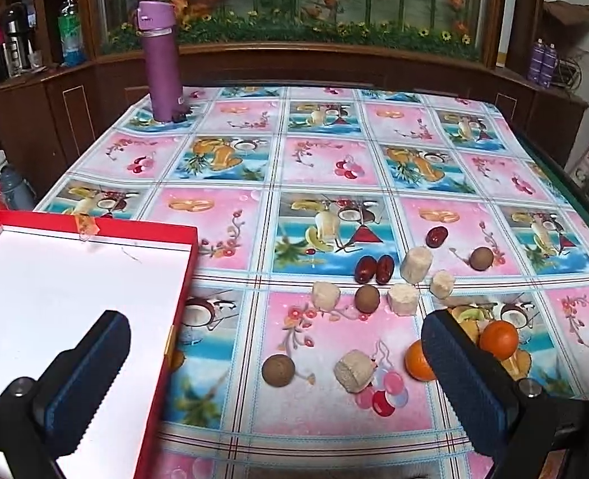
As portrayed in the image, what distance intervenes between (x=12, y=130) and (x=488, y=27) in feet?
7.23

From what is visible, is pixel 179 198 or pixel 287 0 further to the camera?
pixel 287 0

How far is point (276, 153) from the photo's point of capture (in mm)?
459

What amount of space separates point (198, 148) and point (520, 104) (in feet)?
4.66

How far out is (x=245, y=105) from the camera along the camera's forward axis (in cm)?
59.2

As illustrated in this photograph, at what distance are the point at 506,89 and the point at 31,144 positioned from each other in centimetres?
215.8

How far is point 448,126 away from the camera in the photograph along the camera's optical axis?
561 mm

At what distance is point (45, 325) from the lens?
0.22 m

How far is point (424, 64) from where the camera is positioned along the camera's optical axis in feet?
3.88

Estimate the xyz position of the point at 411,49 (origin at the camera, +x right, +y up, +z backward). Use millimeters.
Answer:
(499, 774, -1215)

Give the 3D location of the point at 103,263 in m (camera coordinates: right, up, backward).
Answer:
(-0.176, -0.024, -0.284)

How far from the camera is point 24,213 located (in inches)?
11.27

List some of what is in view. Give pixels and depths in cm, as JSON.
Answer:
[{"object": "empty red box", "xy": [43, 312], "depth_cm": 22.9}]

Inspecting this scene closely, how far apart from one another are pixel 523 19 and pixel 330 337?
1.73 meters

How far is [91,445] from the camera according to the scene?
0.16 metres

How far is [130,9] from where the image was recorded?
3.519 feet

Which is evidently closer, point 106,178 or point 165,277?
point 165,277

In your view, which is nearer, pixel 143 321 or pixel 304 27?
pixel 143 321
